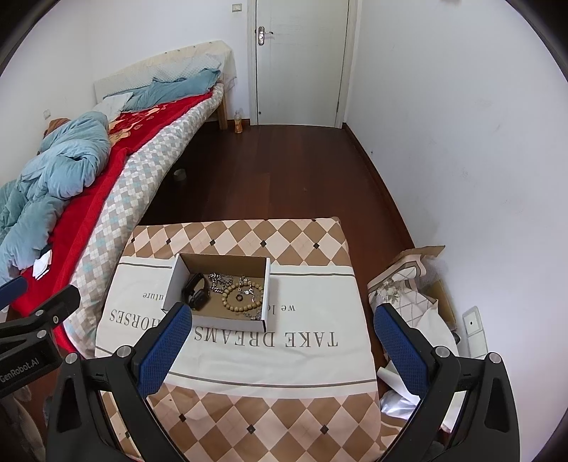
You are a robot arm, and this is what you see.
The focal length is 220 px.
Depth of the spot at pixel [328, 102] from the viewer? 71.3 in
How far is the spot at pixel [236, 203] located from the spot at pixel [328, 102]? 57.9 in
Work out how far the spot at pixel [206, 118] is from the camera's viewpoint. 48.5 in
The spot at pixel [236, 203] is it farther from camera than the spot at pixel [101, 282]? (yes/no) Yes
